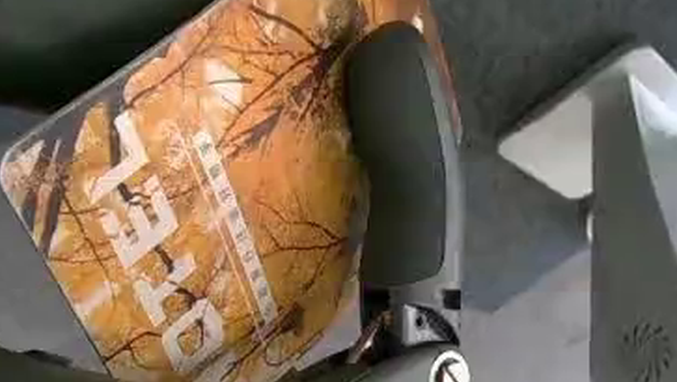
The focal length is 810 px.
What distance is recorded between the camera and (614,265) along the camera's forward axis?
4.273 ft

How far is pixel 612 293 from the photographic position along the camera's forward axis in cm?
128.6

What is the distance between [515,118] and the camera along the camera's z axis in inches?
61.50

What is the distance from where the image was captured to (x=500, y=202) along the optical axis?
69.57 inches

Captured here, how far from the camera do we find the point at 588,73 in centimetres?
146.3

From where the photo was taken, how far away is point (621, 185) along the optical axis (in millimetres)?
1351

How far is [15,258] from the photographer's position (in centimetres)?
161.2

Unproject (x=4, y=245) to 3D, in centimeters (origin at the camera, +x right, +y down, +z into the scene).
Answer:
(-63.7, 10.5, 158.2)

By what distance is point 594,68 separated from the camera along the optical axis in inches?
57.64
